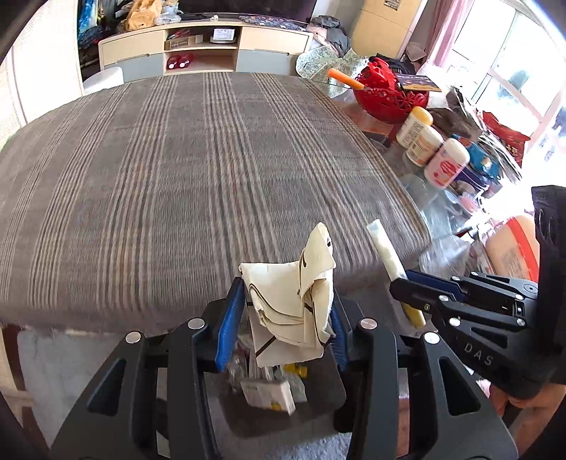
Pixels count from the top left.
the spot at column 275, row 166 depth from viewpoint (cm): 27.4
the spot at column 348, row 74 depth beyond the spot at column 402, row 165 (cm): 76.4
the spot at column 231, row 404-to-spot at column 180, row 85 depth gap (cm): 5.3
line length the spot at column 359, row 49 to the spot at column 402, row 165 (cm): 160.9
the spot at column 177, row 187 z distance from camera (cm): 22.3
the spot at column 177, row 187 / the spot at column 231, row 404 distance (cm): 40.2
